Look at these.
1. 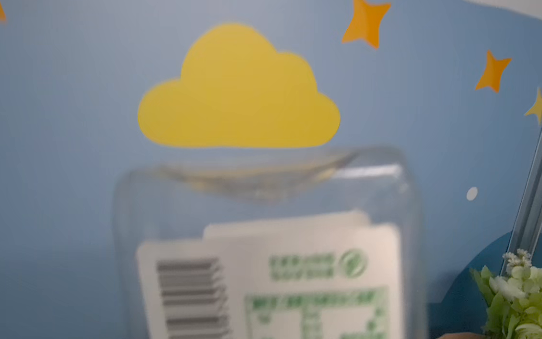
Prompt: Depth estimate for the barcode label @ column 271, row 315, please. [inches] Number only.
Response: 2.5

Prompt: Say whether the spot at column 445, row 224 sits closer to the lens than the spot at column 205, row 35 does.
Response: nope

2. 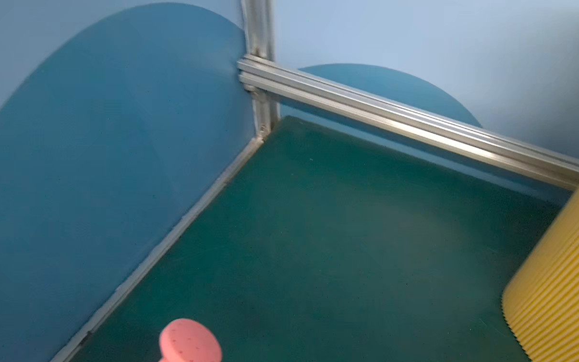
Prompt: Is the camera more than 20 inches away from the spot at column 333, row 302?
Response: nope

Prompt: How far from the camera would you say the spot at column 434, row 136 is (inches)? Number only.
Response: 17.8

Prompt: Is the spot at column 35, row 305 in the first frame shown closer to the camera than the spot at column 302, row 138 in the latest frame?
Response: yep

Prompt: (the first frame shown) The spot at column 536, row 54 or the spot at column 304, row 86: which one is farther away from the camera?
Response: spot at column 536, row 54

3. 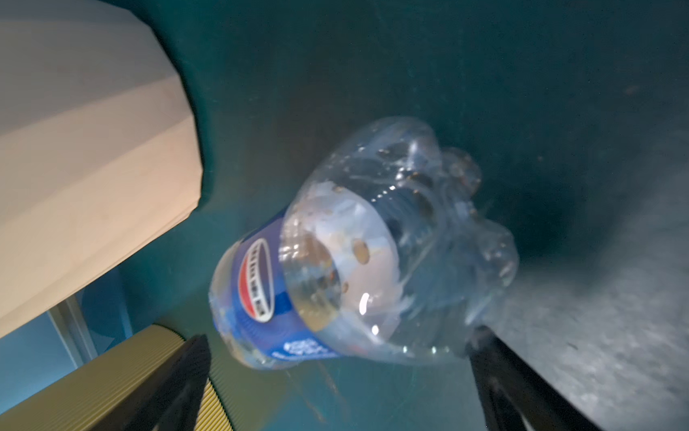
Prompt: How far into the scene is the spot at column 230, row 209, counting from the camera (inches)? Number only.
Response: 7.5

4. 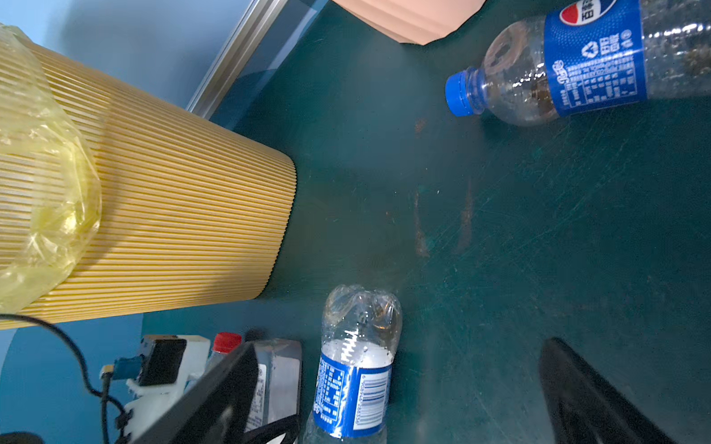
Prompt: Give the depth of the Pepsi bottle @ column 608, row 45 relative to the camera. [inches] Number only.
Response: 4.9

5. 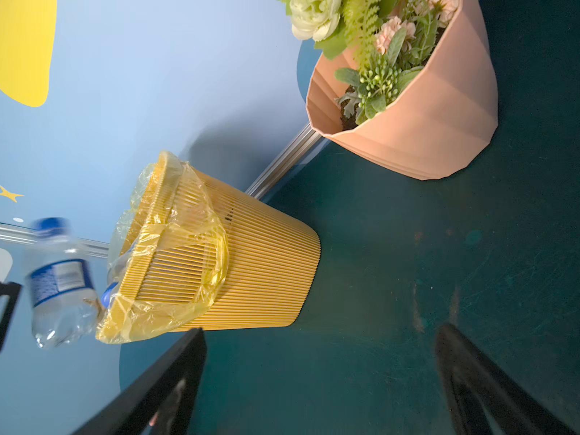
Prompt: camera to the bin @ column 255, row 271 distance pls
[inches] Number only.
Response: 16.0

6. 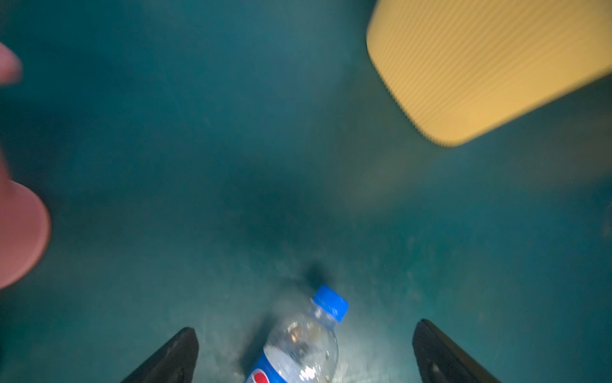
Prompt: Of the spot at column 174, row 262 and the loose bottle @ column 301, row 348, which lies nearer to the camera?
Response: loose bottle @ column 301, row 348

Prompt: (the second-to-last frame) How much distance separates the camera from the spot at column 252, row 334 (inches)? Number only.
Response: 24.2

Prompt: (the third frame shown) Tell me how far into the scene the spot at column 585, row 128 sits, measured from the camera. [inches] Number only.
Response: 3.0

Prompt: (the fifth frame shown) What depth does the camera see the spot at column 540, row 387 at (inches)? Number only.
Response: 8.2

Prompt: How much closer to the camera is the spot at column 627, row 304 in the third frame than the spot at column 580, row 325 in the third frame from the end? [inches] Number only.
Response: 3.2

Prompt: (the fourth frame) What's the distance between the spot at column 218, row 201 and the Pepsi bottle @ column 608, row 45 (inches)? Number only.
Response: 13.9

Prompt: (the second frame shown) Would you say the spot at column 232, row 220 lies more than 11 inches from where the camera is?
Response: yep

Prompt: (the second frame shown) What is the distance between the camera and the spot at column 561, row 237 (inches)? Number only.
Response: 9.8

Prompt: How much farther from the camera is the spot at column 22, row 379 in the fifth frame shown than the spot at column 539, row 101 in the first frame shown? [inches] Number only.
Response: 4.5

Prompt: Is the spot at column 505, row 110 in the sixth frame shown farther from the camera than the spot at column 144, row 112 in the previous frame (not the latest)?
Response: nope

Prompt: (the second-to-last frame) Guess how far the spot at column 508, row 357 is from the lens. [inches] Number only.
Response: 9.0

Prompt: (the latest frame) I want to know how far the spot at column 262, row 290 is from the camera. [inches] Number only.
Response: 8.5

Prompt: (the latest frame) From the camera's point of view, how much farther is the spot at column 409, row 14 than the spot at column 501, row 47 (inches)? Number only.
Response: 1.7

